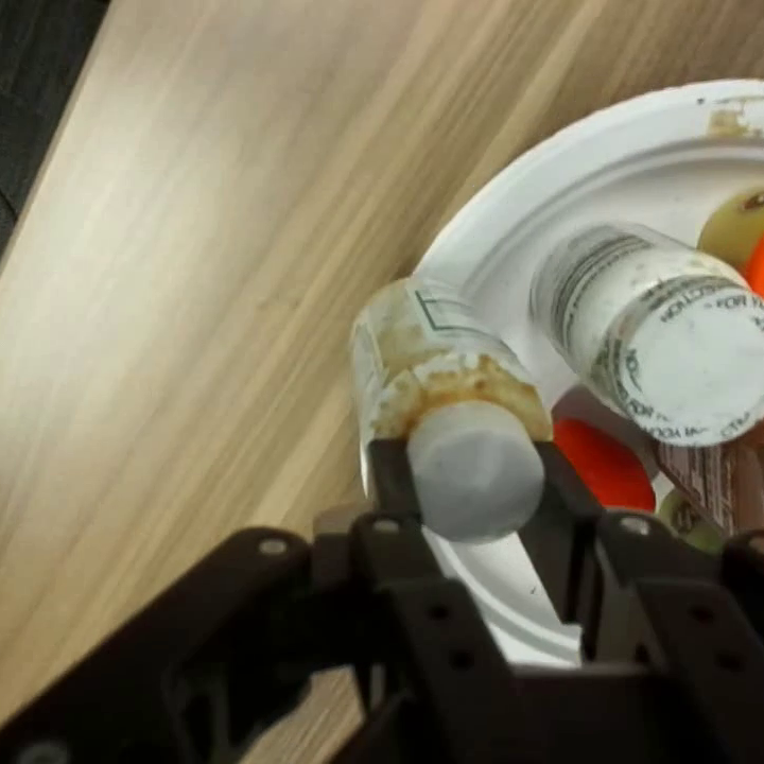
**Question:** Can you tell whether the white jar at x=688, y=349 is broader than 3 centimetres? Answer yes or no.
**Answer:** yes

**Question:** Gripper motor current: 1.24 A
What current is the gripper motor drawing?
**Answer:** The gripper motor is drawing 1.24 A.

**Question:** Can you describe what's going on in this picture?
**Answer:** A black gripper reaches over a surface with a wood-grain pattern, with its jaws around the cap of a stained bottle. The bottle rests on a round white plate, beside another white-capped bottle and several other items. A dark area shows in the top left corner.

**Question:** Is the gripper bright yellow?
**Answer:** No, it's black.

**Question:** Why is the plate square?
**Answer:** It isn't square; it's round.

